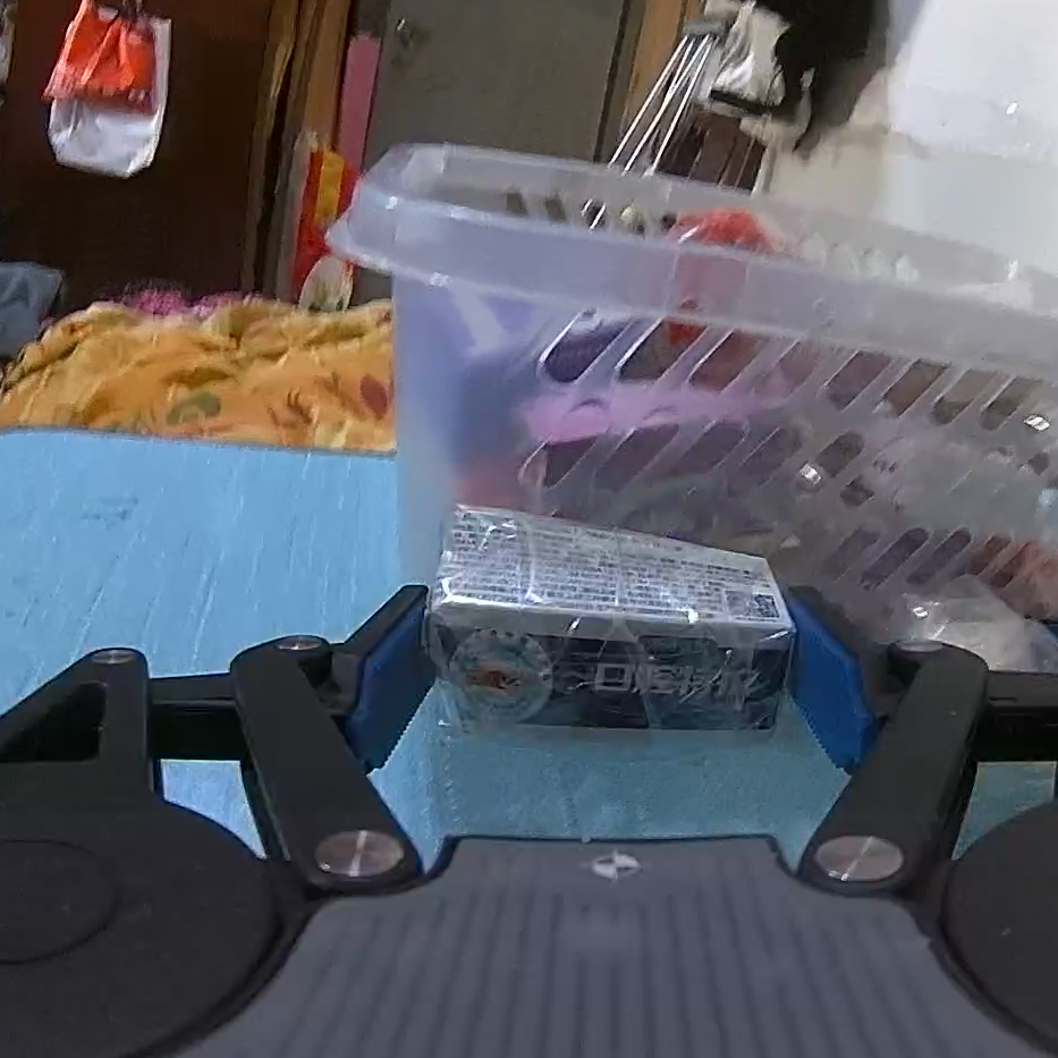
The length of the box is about 0.06 metres.
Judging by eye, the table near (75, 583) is 0.22 metres from the camera.
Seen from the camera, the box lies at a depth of 0.13 metres.
